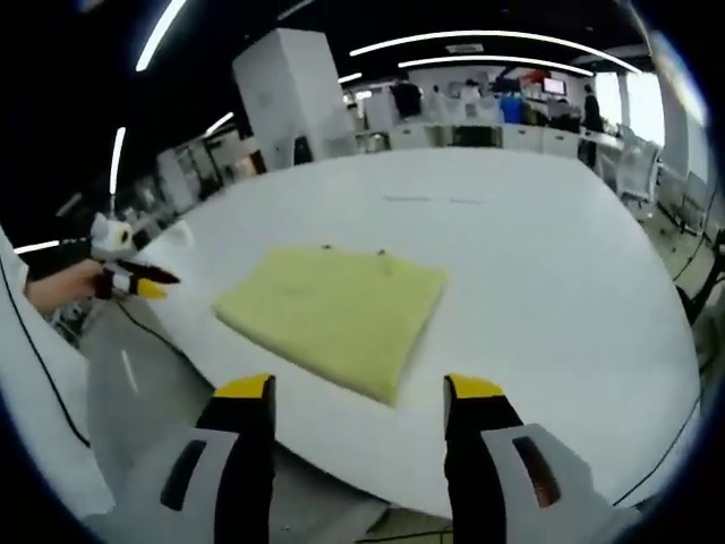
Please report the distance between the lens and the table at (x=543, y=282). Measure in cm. 27.1
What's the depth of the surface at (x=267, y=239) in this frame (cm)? 60.2
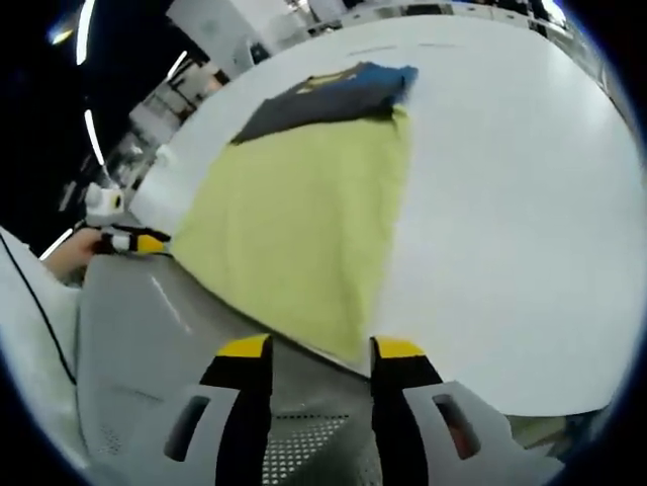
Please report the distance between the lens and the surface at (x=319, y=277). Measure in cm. 15.9
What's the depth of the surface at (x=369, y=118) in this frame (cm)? 21.2
